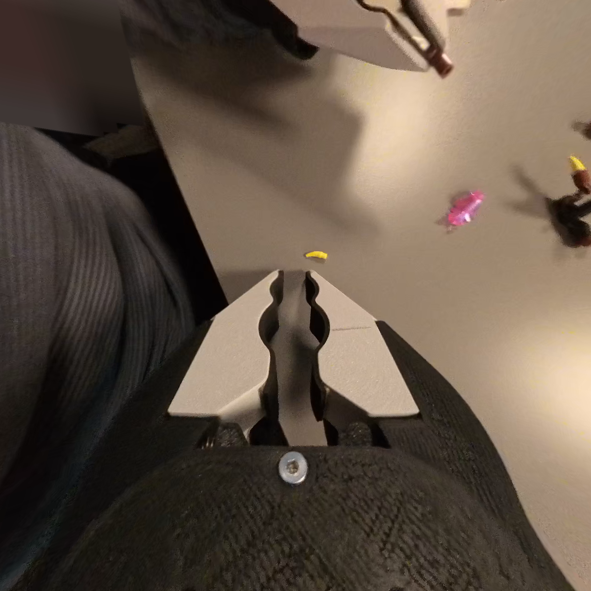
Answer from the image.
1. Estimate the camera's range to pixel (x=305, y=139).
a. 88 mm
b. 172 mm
b. 172 mm
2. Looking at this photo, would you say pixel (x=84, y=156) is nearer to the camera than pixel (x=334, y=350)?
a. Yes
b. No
b. No
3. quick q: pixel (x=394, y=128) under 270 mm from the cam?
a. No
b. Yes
b. Yes
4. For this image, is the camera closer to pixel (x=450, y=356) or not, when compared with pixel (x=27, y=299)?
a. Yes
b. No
b. No
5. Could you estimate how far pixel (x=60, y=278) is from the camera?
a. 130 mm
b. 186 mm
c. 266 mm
a. 130 mm
